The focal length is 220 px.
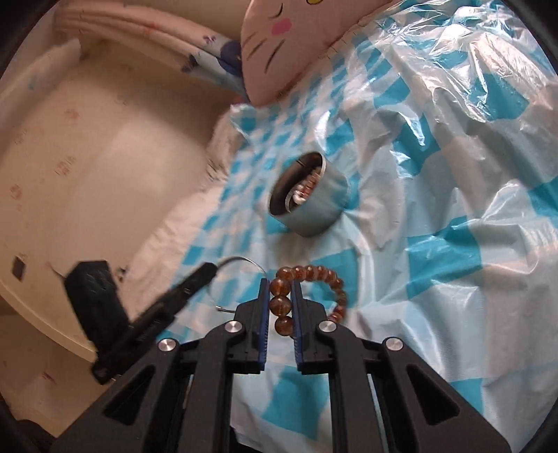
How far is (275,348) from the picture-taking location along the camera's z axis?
0.184m

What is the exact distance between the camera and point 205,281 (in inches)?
7.86

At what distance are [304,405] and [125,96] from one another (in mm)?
1480

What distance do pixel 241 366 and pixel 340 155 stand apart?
0.908 feet

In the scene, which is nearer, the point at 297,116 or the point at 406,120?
the point at 406,120

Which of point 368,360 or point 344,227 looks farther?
point 344,227

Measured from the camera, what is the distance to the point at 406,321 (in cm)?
9.9

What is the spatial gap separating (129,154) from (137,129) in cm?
16.3

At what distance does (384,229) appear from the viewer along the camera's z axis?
16.6 cm

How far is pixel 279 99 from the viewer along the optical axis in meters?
0.803

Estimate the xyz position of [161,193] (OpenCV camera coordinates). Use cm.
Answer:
(-54.8, -18.6, 87.0)

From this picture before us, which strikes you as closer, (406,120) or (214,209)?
(406,120)

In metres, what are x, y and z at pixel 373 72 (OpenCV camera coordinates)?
(0.166, -0.289, 0.275)

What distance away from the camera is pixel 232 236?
1.523 ft

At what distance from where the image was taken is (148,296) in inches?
18.58

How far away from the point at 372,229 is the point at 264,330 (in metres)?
0.139

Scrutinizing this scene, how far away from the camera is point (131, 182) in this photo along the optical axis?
79.0 cm
